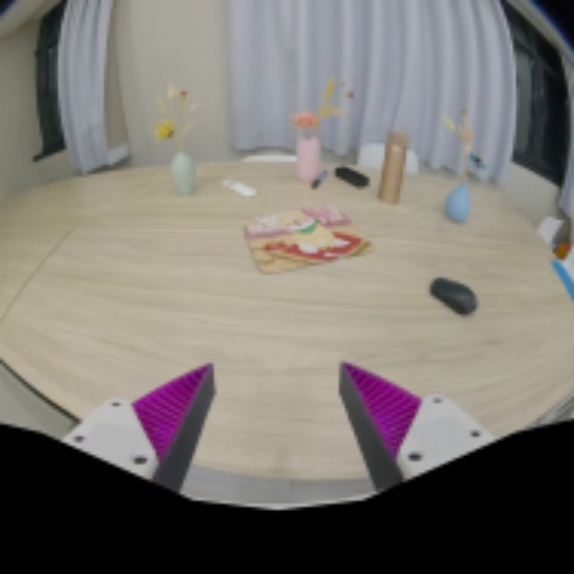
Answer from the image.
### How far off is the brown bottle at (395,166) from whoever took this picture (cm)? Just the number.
64.3

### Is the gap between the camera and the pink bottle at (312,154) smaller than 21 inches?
No

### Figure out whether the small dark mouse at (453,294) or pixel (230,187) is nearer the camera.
small dark mouse at (453,294)

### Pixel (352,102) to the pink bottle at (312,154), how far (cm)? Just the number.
62.6

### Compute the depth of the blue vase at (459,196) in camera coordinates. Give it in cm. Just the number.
61.1

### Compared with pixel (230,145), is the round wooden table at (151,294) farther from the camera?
No

